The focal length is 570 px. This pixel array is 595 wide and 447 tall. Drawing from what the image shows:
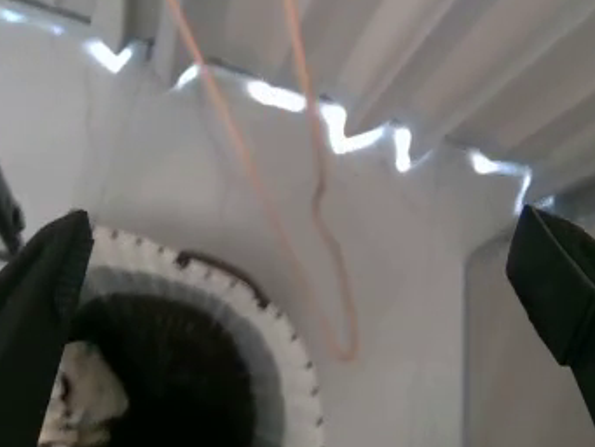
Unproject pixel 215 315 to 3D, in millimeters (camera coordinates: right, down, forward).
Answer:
(-156, 172, 1049)

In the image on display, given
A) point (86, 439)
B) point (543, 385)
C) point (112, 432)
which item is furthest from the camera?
point (543, 385)

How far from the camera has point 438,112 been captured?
1407mm

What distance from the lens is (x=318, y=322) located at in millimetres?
1339

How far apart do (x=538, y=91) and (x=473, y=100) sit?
0.143 m

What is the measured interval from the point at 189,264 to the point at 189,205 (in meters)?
0.549

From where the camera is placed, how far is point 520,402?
122.3 cm

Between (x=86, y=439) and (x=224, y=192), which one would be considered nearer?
(x=86, y=439)

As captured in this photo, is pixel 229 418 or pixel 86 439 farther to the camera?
pixel 229 418

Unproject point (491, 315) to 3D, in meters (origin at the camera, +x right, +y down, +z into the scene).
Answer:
(0.459, 0.220, 1.376)

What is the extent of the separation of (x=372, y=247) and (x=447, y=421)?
453mm

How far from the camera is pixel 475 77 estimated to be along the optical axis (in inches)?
49.58

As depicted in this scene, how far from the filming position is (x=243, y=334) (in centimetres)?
99.5

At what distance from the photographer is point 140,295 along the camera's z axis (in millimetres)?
1044

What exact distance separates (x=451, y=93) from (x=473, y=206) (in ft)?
1.221

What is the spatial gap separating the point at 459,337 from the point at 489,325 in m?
0.093

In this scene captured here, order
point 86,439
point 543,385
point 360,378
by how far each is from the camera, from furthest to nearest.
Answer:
point 360,378
point 543,385
point 86,439

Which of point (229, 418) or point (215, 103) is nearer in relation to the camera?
point (229, 418)

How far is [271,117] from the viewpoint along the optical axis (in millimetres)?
1455

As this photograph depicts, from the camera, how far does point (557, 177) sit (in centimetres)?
157.2

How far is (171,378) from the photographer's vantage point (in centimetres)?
114.9

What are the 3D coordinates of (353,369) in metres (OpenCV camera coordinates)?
(0.127, 0.342, 1.327)

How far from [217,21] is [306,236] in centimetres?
53.8
